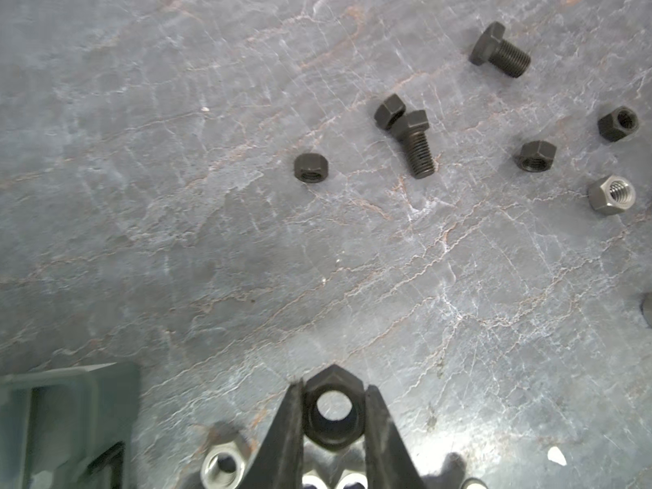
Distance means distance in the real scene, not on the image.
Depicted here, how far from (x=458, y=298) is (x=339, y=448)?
0.422 feet

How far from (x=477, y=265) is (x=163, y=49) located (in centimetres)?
27.8

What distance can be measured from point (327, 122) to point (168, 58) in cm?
13.0

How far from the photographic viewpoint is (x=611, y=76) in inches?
8.58

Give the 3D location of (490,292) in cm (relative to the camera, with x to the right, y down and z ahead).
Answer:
(11.4, 3.1, 18.6)

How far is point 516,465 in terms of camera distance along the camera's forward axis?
6.64 inches

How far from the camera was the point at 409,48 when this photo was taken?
0.712 feet

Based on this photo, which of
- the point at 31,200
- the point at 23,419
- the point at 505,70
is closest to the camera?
the point at 23,419

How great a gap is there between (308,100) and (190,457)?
0.234 metres

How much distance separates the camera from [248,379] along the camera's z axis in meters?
0.173

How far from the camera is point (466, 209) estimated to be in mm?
195

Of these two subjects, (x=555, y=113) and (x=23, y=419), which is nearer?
(x=23, y=419)

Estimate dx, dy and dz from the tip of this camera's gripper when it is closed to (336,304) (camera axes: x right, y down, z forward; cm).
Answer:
(0.5, -1.3, 8.8)

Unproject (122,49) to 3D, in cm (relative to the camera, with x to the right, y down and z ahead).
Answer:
(-15.4, -13.8, 21.0)

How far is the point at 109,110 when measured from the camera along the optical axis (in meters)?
0.201

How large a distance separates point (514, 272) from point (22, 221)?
334 mm

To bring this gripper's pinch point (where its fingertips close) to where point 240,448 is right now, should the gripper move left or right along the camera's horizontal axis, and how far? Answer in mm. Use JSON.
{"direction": "left", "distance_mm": 51}

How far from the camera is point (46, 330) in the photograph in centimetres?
17.6

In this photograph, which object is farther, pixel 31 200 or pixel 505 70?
pixel 505 70

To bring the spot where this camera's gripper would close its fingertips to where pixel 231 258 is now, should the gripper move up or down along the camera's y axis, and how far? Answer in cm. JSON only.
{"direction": "up", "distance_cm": 4.1}

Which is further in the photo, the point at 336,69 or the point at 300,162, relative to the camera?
the point at 336,69

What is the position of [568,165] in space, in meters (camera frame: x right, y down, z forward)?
(0.187, -0.057, 0.203)

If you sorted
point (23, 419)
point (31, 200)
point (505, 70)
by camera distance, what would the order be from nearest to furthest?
point (23, 419) → point (31, 200) → point (505, 70)

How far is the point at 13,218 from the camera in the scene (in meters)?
0.187

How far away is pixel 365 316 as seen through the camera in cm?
18.1

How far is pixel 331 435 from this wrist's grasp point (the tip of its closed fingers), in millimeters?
12

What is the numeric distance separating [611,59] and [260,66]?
29.2 centimetres
